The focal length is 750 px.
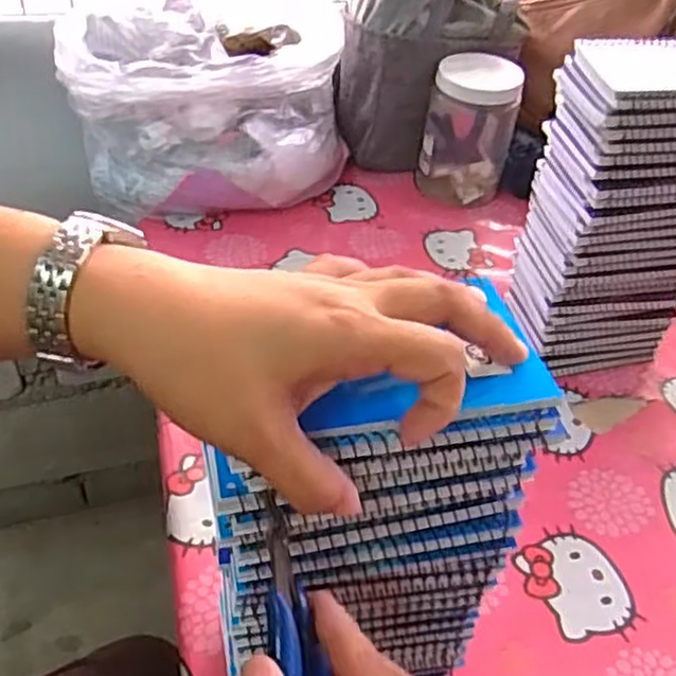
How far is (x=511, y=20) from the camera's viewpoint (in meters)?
0.86

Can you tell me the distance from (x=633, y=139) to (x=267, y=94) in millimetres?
372

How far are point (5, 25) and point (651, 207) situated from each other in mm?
722

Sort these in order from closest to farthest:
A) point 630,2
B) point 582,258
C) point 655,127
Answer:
point 655,127 → point 582,258 → point 630,2

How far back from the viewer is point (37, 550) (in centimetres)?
129.2

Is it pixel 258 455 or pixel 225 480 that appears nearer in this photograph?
pixel 258 455

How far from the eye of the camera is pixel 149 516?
1354 mm

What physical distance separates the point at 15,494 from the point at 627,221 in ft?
3.71

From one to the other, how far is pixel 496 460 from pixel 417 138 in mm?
659

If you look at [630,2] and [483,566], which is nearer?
[483,566]

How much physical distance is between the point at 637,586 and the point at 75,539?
1.03m

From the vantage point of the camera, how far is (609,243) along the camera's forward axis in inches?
23.91

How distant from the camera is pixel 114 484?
137.2 cm

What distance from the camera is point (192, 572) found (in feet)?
1.78

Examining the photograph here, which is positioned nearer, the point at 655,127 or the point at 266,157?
the point at 655,127

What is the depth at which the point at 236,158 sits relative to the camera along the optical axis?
0.81 metres

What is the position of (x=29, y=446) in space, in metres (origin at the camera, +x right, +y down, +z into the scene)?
(-0.510, 0.179, 1.226)

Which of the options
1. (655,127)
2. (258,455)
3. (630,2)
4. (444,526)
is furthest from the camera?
(630,2)

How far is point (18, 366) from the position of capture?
1.14 m

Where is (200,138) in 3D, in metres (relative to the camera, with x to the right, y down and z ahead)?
(-0.152, -0.221, 0.817)

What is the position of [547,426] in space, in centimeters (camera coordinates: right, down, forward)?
(8.5, 3.6, 30.5)

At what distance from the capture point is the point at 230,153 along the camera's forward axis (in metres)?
0.81

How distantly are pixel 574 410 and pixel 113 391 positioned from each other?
78.4 centimetres
